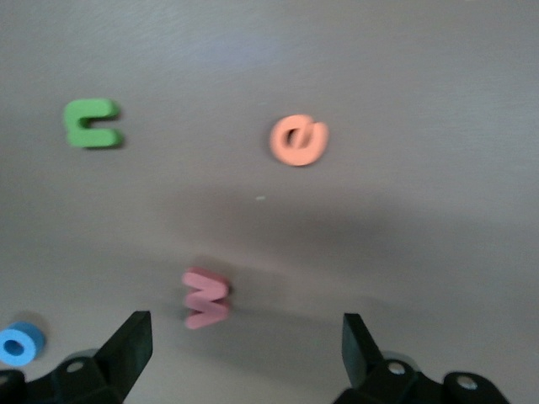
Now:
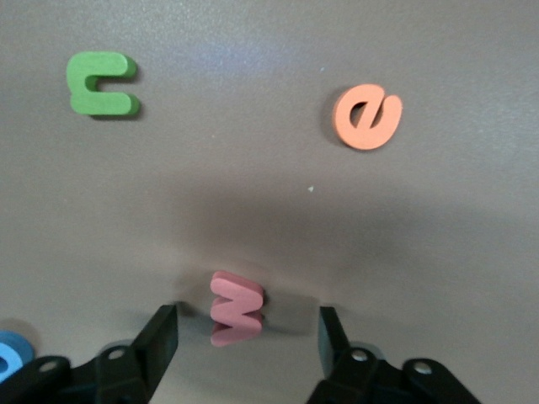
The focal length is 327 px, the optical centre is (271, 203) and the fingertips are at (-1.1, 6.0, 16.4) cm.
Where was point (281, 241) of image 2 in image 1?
[240, 241]
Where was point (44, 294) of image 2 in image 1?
[51, 290]
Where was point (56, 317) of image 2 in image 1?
[61, 309]
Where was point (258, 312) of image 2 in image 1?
[226, 299]
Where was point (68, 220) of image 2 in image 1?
[69, 230]
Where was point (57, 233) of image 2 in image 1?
[60, 240]
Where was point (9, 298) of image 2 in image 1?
[23, 294]
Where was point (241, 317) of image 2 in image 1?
[210, 304]
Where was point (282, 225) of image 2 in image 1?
[239, 227]
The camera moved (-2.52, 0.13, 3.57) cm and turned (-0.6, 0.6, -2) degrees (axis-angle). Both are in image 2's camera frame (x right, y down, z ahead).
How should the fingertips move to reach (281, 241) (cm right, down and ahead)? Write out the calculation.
In image 1: (240, 241)
Lens distortion: small
Without the rotation = (240, 241) rotated by (0.6, -0.6, 2) degrees = (235, 236)
Shift in x = 235 − 281 = -46 px
Pixels from centre = 235 − 271 = -36 px
Depth = (focal length × move right − pixels from centre × move ahead) / shift = (327 × (-2.52) − (-36) × 3.57) / (-46) = (-824.04 − (-128.52)) / (-46) = -695.52 / (-46) = 15.1 cm
Right of the camera = (x − centre x) × depth / focal length = (281 − 271) × 15.1 / 327 = 0.5 cm
Down from the camera = (y − centre y) × depth / focal length = (241 − 203) × 15.1 / 327 = 1.8 cm
Offset = (right, down, depth) − fingertips = (0.5, 1.8, 15.1) − (-1.1, 6.0, 16.4) = (1.6, -4.2, -1.3) cm
Between the fingers? no
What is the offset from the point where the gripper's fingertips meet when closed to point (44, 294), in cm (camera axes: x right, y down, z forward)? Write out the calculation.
In image 1: (51, 290)
Lens distortion: small
Without the rotation = (51, 290) rotated by (0.6, -0.6, 2) degrees = (44, 279)
Shift in y = 279 − 294 = -15 px
Pixels from centre = 279 − 203 = 76 px
Depth = (focal length × move down − pixels from centre × move ahead) / shift = (327 × 0.13 − 76 × 3.57) / (-15) = (42.51 − 271.32) / (-15) = -228.81 / (-15) = 15.3 cm
Right of the camera ≈ -10.8 cm
Down from the camera ≈ 4.3 cm
Offset = (right, down, depth) − fingertips = (-10.8, 4.3, 15.3) − (-1.1, 6.0, 16.4) = (-9.7, -1.7, -1.1) cm
Between the fingers? no
